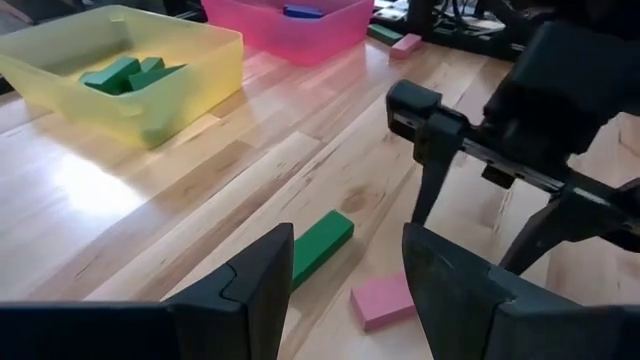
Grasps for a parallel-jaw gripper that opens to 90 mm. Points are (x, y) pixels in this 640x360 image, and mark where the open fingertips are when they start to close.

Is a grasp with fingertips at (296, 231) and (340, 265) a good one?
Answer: Yes

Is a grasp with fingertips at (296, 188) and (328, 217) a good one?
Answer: No

